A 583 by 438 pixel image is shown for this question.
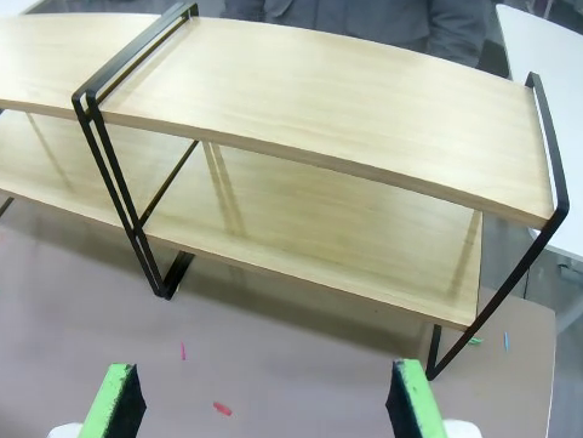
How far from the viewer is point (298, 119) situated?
35.5 centimetres

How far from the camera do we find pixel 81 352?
0.565 meters

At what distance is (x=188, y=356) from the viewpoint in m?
0.571

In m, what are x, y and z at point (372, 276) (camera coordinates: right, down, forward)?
(0.089, 0.061, 0.472)

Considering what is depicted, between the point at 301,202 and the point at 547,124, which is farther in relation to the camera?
the point at 301,202

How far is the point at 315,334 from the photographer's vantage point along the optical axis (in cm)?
59.8

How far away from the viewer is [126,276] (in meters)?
0.646

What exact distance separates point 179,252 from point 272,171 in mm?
218

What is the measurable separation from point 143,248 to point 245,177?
0.518 ft

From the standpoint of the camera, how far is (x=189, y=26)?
1.511 ft

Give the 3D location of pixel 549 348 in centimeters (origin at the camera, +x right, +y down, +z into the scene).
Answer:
(40.9, 19.3, 58.4)

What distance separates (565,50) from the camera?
1183 millimetres

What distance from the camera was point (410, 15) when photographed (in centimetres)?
72.0

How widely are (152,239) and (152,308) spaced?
0.504 ft

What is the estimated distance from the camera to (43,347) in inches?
22.19

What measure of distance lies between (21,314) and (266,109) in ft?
1.732

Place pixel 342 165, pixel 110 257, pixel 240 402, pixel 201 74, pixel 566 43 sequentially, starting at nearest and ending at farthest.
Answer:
pixel 342 165, pixel 201 74, pixel 240 402, pixel 110 257, pixel 566 43

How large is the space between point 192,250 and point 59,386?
0.962ft

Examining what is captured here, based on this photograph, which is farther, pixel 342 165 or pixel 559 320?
pixel 559 320

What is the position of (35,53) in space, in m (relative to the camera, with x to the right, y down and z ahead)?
(-0.306, -0.209, 0.446)

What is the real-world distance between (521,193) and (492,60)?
201.6 centimetres

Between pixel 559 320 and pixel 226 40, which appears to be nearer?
pixel 226 40

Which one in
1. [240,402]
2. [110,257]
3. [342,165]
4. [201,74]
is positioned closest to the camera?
[342,165]
